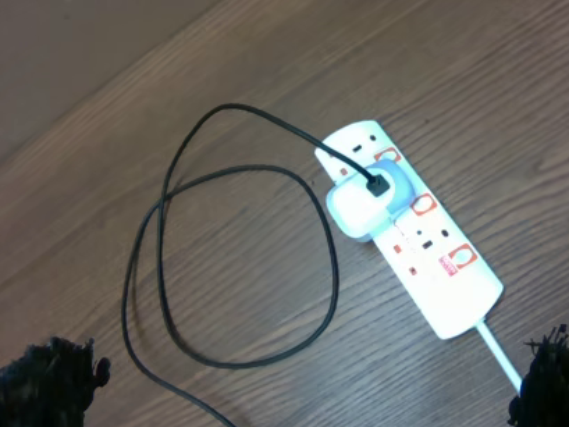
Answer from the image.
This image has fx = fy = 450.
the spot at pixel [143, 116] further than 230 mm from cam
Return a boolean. True
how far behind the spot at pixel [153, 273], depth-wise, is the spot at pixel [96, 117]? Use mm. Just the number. 87
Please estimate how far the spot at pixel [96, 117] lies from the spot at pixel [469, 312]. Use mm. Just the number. 481
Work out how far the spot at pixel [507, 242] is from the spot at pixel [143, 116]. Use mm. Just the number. 419
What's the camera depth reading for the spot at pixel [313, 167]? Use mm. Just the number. 449
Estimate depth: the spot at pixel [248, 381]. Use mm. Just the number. 420
